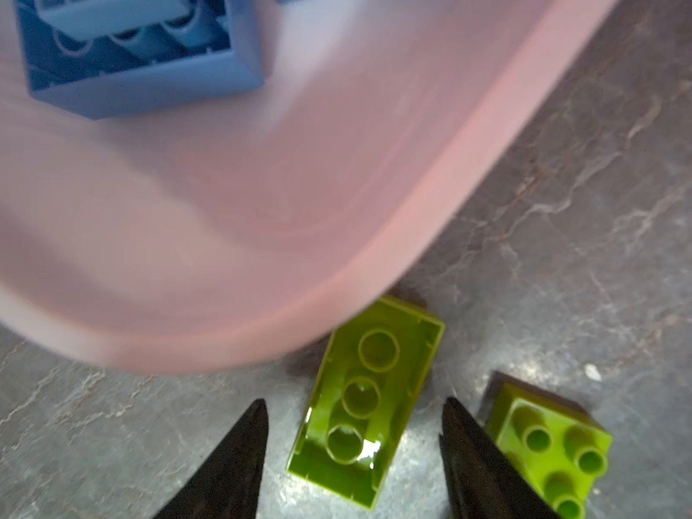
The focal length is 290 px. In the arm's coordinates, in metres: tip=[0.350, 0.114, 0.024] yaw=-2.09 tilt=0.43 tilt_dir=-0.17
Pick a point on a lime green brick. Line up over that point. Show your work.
Lime green brick: pixel (383, 347)
Going straight down, the gripper lands at: (348, 415)
Offset right in the picture ≈ 0.011 m
Offset up in the picture ≈ 0.021 m
Picture right, in the arm's axes = (cos(yaw), sin(yaw)) = (cos(-2.09), sin(-2.09)) = (-0.496, -0.868)
Picture up, in the arm's axes = (-sin(yaw), cos(yaw)) = (0.868, -0.496)
Move = offset right × picture right + offset up × picture up = 0.011 × (-0.496, -0.868) + 0.021 × (0.868, -0.496) = (0.013, -0.020) m
Target = tip + move = (0.350, 0.114) + (0.013, -0.020) = (0.363, 0.094) m
Distance to move = √(0.013² + (-0.020)²) = 0.024 m
Lined up to begin with (within 0.02 m)? 0.024 ≥ 0.02, so no
